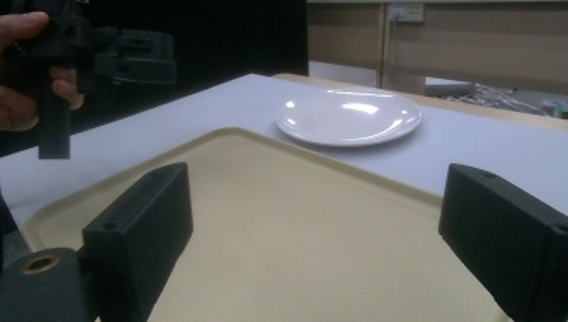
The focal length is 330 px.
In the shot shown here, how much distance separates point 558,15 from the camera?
1170 millimetres

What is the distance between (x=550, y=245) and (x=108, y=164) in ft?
1.501

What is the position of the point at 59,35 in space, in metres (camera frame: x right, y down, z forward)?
(-0.176, -0.099, 0.255)

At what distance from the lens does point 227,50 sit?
78.8 centimetres

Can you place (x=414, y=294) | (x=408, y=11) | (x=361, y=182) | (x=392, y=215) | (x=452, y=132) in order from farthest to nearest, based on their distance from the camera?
1. (x=408, y=11)
2. (x=452, y=132)
3. (x=361, y=182)
4. (x=392, y=215)
5. (x=414, y=294)

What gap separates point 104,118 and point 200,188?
1.098 feet

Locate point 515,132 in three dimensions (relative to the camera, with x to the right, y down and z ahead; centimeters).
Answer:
(29.6, -3.7, 41.5)

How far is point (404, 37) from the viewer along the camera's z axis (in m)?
1.607

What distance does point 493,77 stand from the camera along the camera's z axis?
4.616 ft

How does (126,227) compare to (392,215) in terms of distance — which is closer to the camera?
(126,227)

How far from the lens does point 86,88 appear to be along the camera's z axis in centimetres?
27.8

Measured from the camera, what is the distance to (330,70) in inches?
79.32

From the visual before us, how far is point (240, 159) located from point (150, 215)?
1.094ft

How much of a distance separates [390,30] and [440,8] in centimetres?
25.9

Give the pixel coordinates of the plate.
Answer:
[351, 115]

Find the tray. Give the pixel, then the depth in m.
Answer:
(298,233), 0.291 m

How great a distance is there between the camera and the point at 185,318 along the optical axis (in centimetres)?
22.7

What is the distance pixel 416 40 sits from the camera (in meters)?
1.574

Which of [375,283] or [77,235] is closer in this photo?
[375,283]
